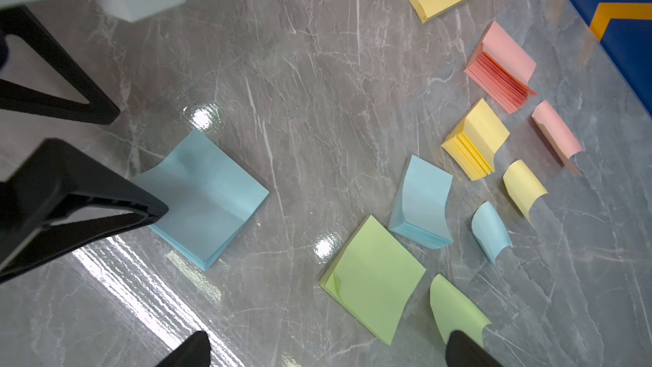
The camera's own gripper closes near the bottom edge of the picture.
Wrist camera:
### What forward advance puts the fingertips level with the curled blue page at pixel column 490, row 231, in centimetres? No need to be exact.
~17 cm.

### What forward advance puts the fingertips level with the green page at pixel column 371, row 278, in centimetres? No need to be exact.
~11 cm.

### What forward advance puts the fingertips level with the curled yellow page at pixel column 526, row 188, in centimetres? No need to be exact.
~21 cm.

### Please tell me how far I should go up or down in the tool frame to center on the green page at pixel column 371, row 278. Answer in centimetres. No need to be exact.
7 cm down.

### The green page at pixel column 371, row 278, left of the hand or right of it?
Right.

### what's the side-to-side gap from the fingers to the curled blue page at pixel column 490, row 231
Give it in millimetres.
177 mm right.

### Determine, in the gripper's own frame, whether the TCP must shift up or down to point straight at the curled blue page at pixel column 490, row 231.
Down.

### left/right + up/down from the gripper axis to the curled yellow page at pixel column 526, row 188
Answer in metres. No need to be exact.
0.23 m right, 0.03 m down.

